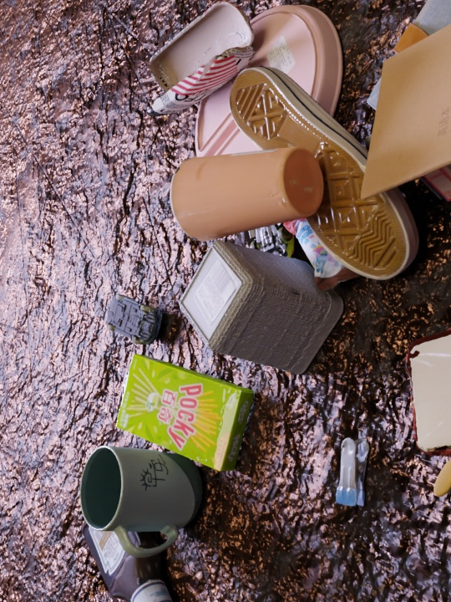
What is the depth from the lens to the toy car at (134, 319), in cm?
95.1
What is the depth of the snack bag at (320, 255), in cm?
72.7
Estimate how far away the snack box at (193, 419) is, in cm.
81.4
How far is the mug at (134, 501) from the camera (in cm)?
79.0
